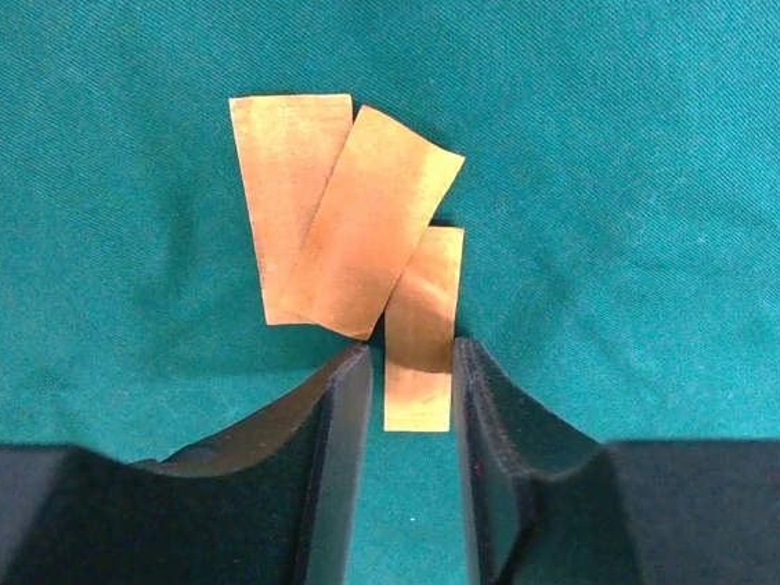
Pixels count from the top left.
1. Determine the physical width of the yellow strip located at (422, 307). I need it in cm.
Somewhere near 1.8 centimetres.
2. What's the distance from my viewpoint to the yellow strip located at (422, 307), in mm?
Its depth is about 138 millimetres.
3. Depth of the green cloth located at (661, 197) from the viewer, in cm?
Approximately 13.0 centimetres.
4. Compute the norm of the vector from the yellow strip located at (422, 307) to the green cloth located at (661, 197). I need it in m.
0.064 metres or so.
